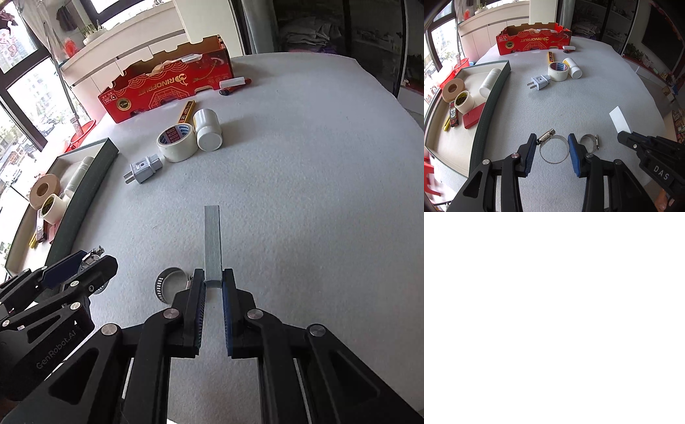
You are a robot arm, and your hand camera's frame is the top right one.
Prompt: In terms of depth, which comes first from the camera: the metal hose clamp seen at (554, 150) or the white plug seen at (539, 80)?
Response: the metal hose clamp

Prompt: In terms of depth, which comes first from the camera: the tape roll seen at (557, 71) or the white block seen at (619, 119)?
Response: the white block

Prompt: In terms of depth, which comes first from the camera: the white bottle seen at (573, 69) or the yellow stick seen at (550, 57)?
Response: the white bottle

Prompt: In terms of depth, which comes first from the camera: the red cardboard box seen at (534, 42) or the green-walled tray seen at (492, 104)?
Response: the green-walled tray

